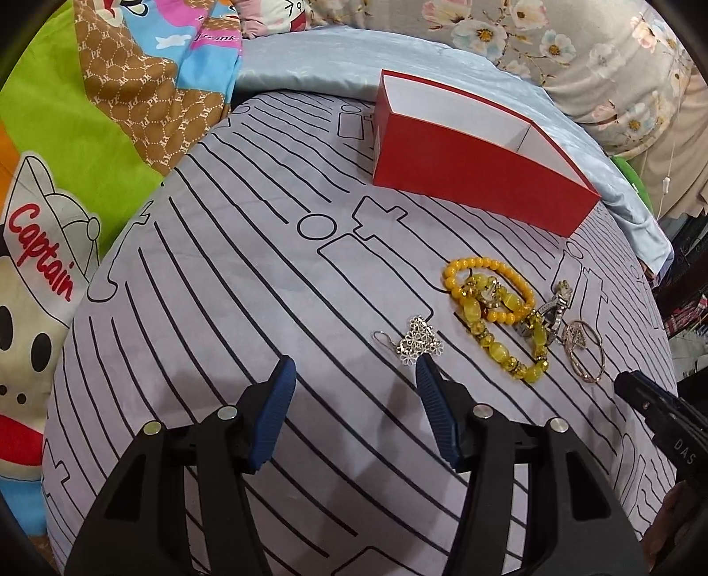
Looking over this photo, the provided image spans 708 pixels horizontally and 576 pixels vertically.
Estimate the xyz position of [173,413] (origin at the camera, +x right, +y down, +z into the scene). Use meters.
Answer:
(-0.089, 0.062, 0.102)

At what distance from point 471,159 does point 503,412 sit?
177 millimetres

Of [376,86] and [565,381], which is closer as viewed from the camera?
[565,381]

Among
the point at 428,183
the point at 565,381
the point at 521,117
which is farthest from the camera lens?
the point at 521,117

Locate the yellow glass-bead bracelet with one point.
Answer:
[509,346]

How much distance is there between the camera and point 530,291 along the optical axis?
17.2cm

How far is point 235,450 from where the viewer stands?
62 mm

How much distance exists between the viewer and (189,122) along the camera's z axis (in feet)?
0.849

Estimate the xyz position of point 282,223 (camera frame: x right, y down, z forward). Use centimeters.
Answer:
(-4.8, -4.3, 17.3)

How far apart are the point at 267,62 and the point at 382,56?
0.271 m

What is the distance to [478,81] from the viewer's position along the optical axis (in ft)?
1.679

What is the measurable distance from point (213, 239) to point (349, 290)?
0.308 ft

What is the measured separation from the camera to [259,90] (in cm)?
30.2

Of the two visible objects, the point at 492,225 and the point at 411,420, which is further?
the point at 492,225

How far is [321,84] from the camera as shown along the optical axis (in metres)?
0.297

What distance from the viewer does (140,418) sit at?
0.095 metres

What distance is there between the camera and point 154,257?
143 millimetres

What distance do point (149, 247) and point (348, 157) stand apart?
7.17 inches
